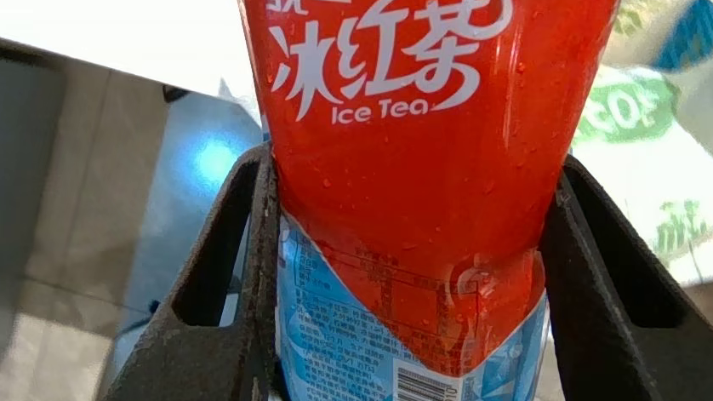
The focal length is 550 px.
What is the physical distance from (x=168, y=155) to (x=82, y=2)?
88.5 cm

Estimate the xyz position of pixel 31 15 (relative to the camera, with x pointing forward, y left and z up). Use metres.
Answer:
(0.361, 0.212, 0.121)

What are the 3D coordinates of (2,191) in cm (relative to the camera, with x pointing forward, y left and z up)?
(106.5, 67.5, 1.8)

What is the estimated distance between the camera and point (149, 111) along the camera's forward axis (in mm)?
1211

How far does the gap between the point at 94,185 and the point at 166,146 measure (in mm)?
187

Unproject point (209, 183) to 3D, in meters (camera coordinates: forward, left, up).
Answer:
(1.204, 0.315, 0.037)

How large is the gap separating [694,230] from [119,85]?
1186 mm

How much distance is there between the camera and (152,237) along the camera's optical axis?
4.065 feet

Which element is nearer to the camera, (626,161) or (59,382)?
(626,161)

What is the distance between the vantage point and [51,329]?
50.57 inches

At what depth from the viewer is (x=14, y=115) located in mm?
1044

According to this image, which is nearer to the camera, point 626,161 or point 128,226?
point 626,161

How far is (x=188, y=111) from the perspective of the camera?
47.29 inches

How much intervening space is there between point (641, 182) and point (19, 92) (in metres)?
1.12

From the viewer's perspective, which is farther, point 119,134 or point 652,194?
point 119,134

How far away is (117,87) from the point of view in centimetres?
120.4

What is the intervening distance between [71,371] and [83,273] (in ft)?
0.77

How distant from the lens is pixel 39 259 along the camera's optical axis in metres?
1.25

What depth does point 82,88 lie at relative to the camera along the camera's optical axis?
1214 millimetres

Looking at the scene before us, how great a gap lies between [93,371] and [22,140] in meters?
0.55

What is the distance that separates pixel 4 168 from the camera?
105.3cm
